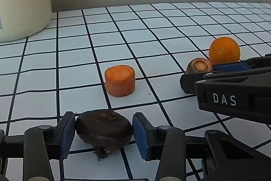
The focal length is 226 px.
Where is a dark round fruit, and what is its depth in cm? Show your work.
Pixel: (104, 129)
Endpoints: (87, 111), (121, 148)
Size in the image = √((121 - 87)² + (148 - 111)²) = 50 px
Real size ≈ 3.4 cm
Depth = focal length · real size / size in the image = 226 · 3.4 / 50 = 15.4 cm
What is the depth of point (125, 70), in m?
0.209
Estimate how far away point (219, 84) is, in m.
0.120
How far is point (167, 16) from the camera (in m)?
0.388
